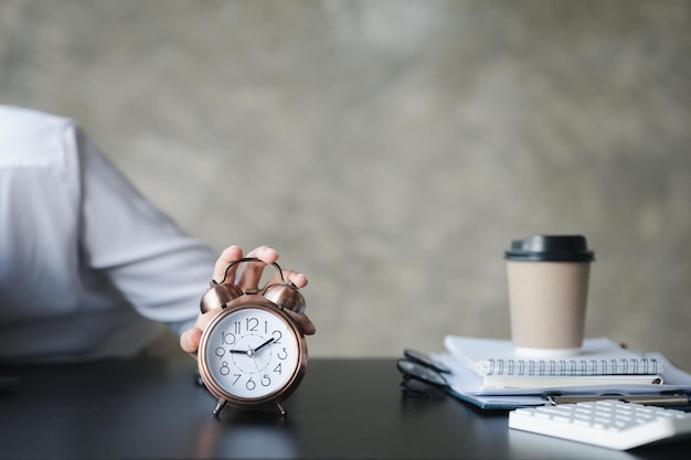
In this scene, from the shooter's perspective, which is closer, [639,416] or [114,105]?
[639,416]

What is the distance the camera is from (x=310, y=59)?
2.22 m

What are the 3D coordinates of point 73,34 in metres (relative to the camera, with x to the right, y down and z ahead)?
(-0.78, -0.56, 2.13)

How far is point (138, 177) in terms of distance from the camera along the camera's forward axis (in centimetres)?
215

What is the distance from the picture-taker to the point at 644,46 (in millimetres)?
2344

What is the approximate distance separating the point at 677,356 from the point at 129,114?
6.03 feet

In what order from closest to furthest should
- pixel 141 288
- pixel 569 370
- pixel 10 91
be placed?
pixel 569 370
pixel 141 288
pixel 10 91

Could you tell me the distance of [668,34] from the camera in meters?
2.35

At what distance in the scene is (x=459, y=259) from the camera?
228cm

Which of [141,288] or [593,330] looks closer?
[141,288]

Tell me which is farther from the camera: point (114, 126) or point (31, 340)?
point (114, 126)

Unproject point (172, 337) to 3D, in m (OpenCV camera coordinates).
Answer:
(-0.46, 0.29, 1.99)

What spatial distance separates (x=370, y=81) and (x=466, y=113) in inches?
12.4

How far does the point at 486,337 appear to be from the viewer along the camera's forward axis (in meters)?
2.29

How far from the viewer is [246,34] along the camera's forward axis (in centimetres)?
221

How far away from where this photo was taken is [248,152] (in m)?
2.21

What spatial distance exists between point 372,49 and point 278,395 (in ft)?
5.18

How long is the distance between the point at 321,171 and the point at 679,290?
1.19 metres

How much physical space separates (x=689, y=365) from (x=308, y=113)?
4.73ft

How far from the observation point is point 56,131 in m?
1.42

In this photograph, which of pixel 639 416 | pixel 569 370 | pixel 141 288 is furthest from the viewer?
pixel 141 288

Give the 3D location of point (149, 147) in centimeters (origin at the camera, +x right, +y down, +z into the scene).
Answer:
(-57, -24, 216)

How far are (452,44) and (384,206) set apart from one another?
540 mm
